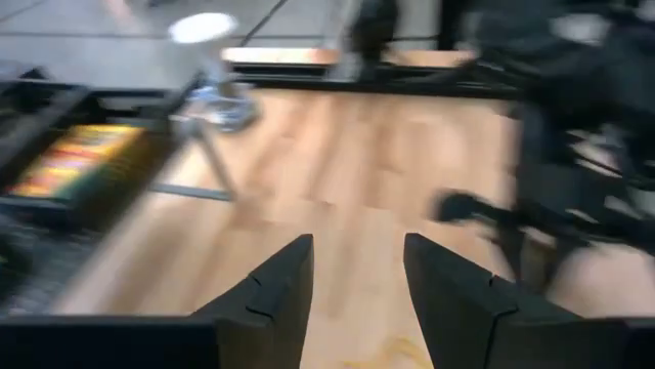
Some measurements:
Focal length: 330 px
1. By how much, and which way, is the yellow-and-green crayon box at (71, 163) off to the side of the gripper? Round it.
left: 24 cm
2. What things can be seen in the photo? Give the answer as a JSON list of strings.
["two gripper fingers", "wooden tabletop", "yellow and green box", "dark container", "shiny clear or silvery object", "round white object", "dark machinery", "tiled floor"]
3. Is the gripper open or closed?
The gripper is open, with a gap between its two fingers.
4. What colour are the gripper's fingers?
The gripper's fingers are black.
